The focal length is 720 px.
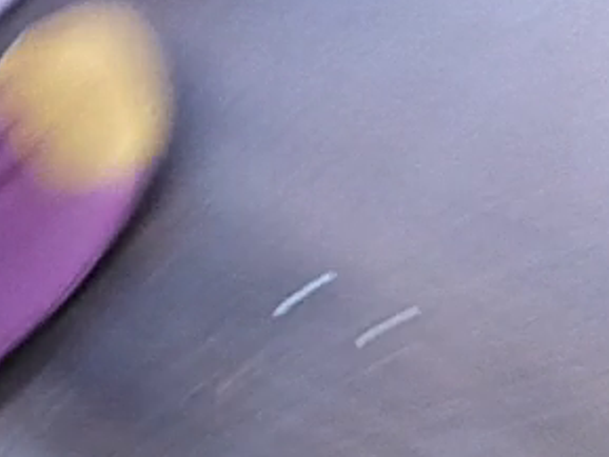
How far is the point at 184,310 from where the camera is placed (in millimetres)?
183

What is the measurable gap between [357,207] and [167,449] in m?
0.080

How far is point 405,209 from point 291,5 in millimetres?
104

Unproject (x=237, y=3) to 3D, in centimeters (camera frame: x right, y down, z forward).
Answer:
(-2.3, -8.5, 26.0)

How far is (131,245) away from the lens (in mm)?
200

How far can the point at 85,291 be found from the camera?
193 millimetres

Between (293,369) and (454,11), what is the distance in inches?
5.38

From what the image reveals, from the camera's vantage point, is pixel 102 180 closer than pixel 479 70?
Yes

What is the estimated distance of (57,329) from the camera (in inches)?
7.40

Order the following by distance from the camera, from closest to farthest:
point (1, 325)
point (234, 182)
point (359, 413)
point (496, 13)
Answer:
point (359, 413) < point (1, 325) < point (234, 182) < point (496, 13)

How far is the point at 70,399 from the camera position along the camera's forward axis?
174 millimetres

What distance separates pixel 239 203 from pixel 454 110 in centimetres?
6.9

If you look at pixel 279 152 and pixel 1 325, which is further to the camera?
pixel 279 152

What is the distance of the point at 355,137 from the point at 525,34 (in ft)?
0.228

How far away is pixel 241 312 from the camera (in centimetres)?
17.9

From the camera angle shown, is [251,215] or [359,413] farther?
[251,215]

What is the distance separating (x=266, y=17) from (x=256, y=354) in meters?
0.133

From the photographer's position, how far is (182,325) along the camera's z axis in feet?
0.592

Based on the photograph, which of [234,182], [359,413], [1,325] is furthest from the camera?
[234,182]

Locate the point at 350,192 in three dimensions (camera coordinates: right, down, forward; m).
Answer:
(0.013, -0.010, 0.196)

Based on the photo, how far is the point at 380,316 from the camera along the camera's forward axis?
17.1 cm

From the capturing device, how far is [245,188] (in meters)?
0.204

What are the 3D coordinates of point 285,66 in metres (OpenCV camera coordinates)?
(-0.005, -0.053, 0.233)
